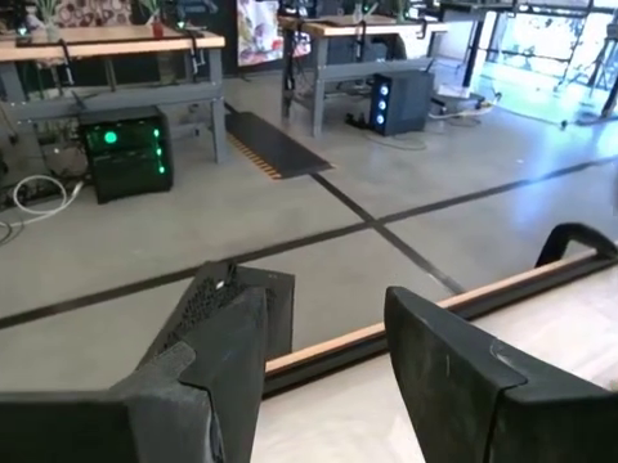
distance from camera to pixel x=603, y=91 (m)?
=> about 4.393 m
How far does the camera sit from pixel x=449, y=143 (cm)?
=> about 351.3 cm
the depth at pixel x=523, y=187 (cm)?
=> about 288.1 cm
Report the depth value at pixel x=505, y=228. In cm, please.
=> about 240.4 cm
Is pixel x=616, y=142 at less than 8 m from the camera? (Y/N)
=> Y
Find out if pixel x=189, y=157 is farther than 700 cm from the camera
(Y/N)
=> N
